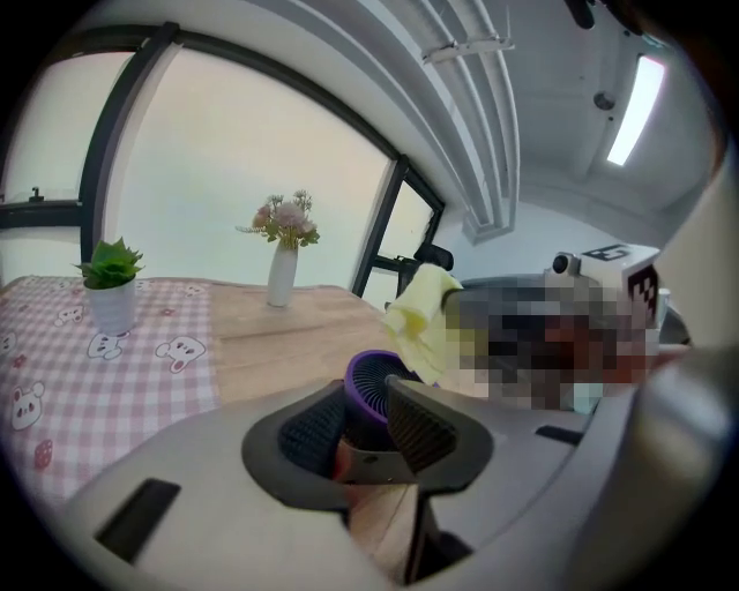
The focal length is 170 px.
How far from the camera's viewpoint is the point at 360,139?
0.964 metres

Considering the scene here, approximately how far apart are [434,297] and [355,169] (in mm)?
1284

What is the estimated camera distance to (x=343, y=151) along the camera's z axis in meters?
0.939

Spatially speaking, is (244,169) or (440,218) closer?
(244,169)

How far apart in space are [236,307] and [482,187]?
2247mm

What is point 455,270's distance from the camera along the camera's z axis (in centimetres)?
242.2

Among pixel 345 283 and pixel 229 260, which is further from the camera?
pixel 345 283

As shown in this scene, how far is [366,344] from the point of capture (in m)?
0.460

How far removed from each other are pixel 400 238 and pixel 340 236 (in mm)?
674

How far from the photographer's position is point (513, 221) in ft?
6.014

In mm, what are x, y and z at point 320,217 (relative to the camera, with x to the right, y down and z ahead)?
(-309, -506, 1055)

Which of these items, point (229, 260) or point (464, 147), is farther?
point (464, 147)

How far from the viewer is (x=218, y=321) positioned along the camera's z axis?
319 millimetres

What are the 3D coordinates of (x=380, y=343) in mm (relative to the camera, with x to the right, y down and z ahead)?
(36, 139, 491)

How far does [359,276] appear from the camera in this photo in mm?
1422

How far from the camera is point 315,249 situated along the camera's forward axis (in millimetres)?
1131

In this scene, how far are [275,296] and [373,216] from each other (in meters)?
1.107
